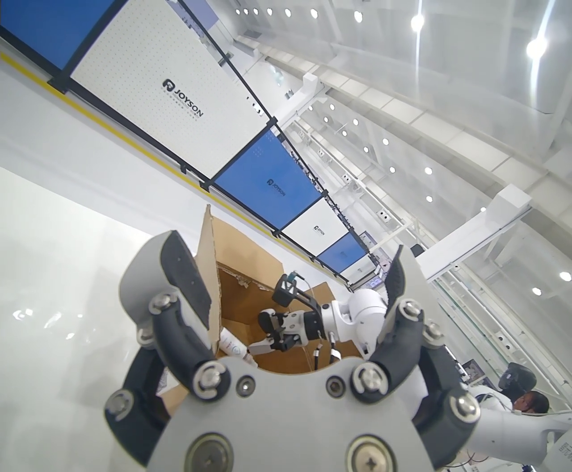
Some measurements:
the spot at [386, 74] depth: 5.10 m
the spot at [208, 117] distance from the spot at [261, 174]: 0.91 m
depth diff the spot at [521, 178] - the spot at [261, 174]: 1.23 m
farthest of the spot at [313, 38] and the spot at [118, 370]: The spot at [313, 38]
